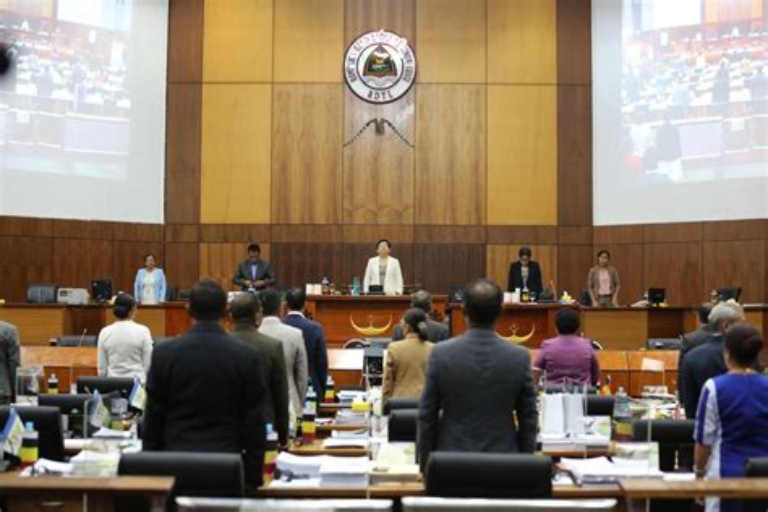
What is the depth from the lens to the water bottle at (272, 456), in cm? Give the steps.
Edges: (271, 424), (267, 483)
Actual span across the line of sight: about 24.9 cm
Span in the image = sqrt((271 - 267)^2 + (483 - 424)^2) = 59 px
Focal length: about 1040 px
Depth = focal length * actual span / span in the image = 1040 * 24.9 / 59 = 438.9 cm
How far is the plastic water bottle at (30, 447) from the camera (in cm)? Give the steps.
Edges: (29, 422), (29, 466)
Actual span across the line of sight: about 18.4 cm
Span in the image = 466 - 422 = 44 px
Depth = focal length * actual span / span in the image = 1040 * 18.4 / 44 = 434.9 cm
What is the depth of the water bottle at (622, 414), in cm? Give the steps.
Edges: (621, 387), (623, 441)
Actual span across the line of sight: about 27.8 cm
Span in the image = sqrt((623 - 621)^2 + (441 - 387)^2) = 54 px
Depth = focal length * actual span / span in the image = 1040 * 27.8 / 54 = 535.4 cm
